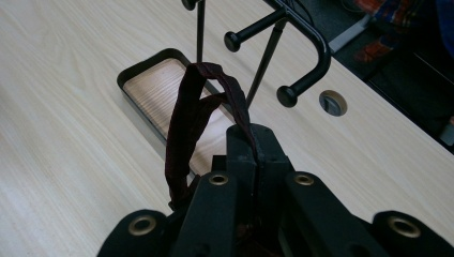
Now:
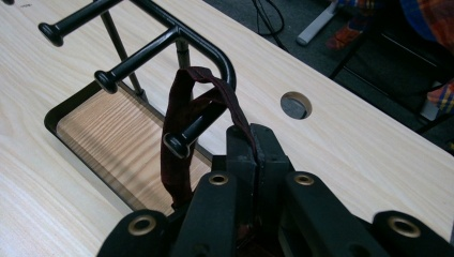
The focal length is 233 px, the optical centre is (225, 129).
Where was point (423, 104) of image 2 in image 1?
[443, 129]
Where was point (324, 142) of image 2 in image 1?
[356, 140]
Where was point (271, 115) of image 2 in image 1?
[310, 108]
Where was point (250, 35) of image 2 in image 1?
[296, 33]
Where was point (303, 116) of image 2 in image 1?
[338, 113]
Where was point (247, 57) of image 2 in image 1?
[293, 53]
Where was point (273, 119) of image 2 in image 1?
[311, 112]
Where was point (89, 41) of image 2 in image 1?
[152, 16]
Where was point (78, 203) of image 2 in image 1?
[136, 156]
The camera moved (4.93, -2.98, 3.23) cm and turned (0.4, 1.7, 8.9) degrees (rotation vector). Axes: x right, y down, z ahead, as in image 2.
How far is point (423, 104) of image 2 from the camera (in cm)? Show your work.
Same point in image 1: (443, 129)
Lens distortion: small
Without the rotation = (443, 129) rotated by (-0.4, -1.7, -8.9) degrees = (428, 98)
Parallax in y = 98 - 104 = -6 px, too small to triangulate
Depth by eye ~ 121.1 cm
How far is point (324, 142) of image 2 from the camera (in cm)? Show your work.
Same point in image 1: (356, 140)
Lens distortion: small
Without the rotation = (356, 140) rotated by (-0.4, -1.7, -8.9) degrees = (347, 122)
Parallax in x = 347 - 324 = 23 px
Pixels from centre = 347 - 225 = 122 px
Depth = (focal length * move right - pixels from centre * move ahead) / parallax = (233 * 4.93 - 122 * 3.23) / 23 = (1148.69 - 394.06) / 23 = 754.63 / 23 = 32.8 cm
